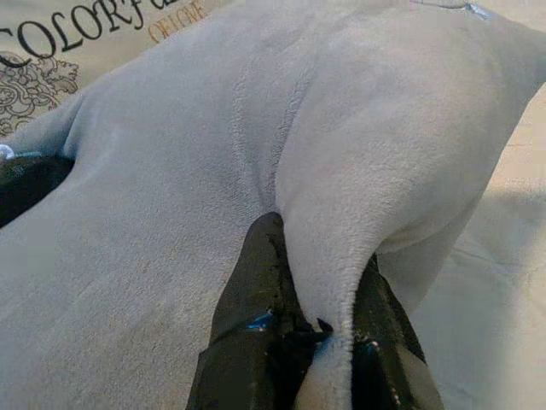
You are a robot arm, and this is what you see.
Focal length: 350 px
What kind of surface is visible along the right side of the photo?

It is a pale, light-coloured surface that looks like fabric.

Are the camera and the point at column 345, row 155 less than 4.4 in apart? Reply YES or NO.

YES

is the grey fabric seen at column 341, row 257 behind the point at column 481, row 234 depth-wise
Reply YES or NO.

NO

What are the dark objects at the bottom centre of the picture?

They are the black fingers of a gripper.

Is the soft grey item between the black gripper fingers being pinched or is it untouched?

Being pinched

How far does the point at column 222, row 122 lie from the point of view of this shot?

4.6 in, roughly.

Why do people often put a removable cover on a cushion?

A removable cover can be taken off and washed easily when it gets dirty.

Report the depth value at the point at column 398, row 143.

2.7 in.

